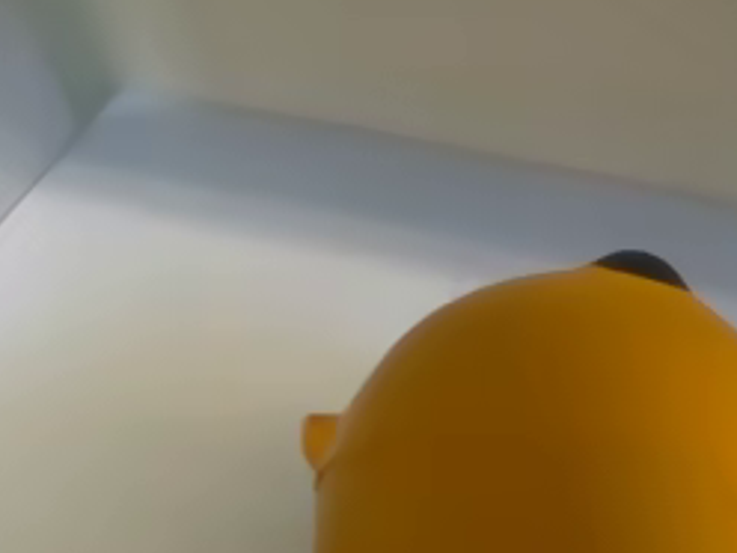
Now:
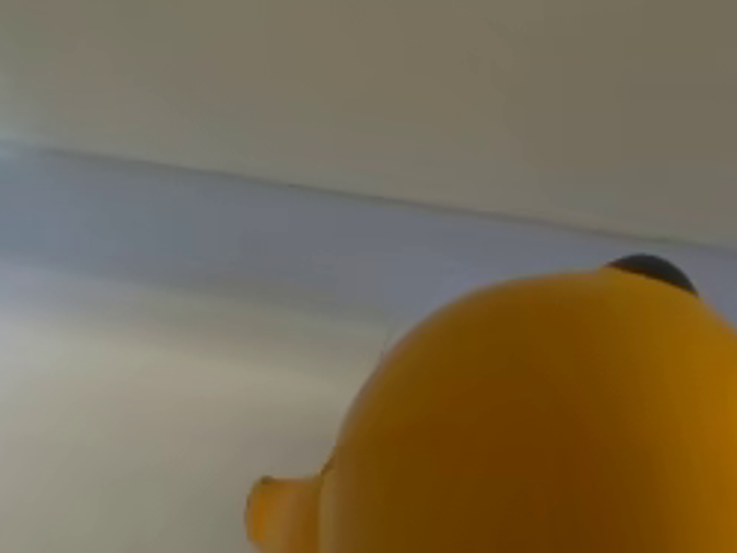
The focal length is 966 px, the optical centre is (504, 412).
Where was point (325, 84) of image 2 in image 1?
[438, 60]
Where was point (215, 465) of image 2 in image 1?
[347, 332]
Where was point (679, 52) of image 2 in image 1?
[706, 51]
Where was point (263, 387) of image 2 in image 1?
[380, 282]
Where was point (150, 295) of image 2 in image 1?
[291, 212]
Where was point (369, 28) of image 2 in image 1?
[480, 20]
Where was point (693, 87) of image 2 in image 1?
[715, 78]
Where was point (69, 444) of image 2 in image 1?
[238, 313]
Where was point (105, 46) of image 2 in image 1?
[269, 20]
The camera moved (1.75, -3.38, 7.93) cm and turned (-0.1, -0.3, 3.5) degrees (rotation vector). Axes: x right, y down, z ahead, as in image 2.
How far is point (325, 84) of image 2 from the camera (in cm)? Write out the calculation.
Match in image 1: (438, 60)
Lens distortion: small
Without the rotation = (438, 60) rotated by (0.1, 0.3, -3.5) degrees = (422, 63)
Shift in x = 422 - 325 = 97 px
Pixels from centre = 422 - 504 = -82 px
Depth = (focal length · move right - pixels from centre · move ahead) / shift = (966 · 1.75 - (-82) · 7.93) / 97 = (1690.5 - (-650.26)) / 97 = 2340.76 / 97 = 24.1 cm
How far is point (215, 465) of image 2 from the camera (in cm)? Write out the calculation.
Match in image 1: (347, 332)
Lens distortion: small
Without the rotation = (347, 332) rotated by (0.1, 0.3, -3.5) degrees = (348, 340)
Shift in x = 348 - 215 = 133 px
Pixels from centre = 348 - 504 = -156 px
Depth = (focal length · move right - pixels from centre · move ahead) / shift = (966 · 1.75 - (-156) · 7.93) / 133 = (1690.5 - (-1237.08)) / 133 = 2927.58 / 133 = 22.0 cm
